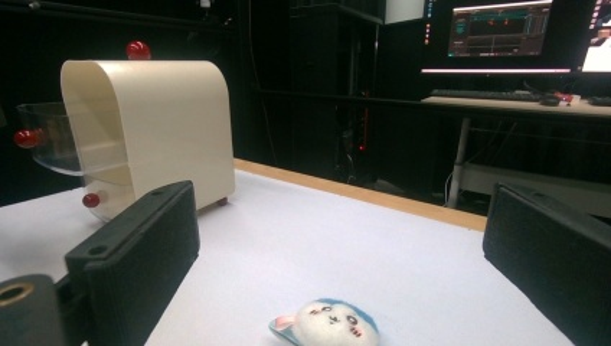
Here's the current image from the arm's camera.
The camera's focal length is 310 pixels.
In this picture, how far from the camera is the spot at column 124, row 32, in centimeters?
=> 120.2 centimeters
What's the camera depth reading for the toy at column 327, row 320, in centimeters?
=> 23.1 centimeters
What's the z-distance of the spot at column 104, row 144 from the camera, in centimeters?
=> 32.4 centimeters
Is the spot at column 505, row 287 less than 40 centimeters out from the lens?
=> Yes
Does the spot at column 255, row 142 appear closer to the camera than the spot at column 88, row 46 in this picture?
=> No
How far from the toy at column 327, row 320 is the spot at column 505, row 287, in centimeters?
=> 20.4 centimeters
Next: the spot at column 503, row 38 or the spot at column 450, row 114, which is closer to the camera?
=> The spot at column 450, row 114
